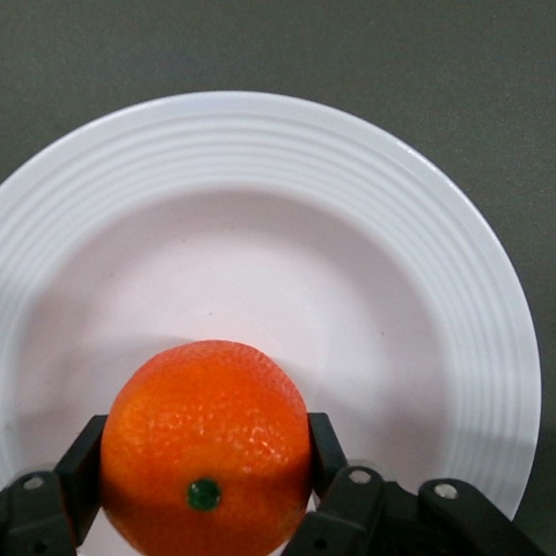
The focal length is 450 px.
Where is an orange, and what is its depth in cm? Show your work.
Position in the image: (206, 454)
Edges: (102, 448), (309, 448)
Span in the image = 309 - 102 = 207 px
Physical span ≈ 5.8 cm
Depth = focal length * physical span / span in the image = 450 * 5.8 / 207 = 12.6 cm
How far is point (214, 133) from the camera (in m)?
0.151
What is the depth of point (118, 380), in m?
0.179
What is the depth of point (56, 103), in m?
0.173
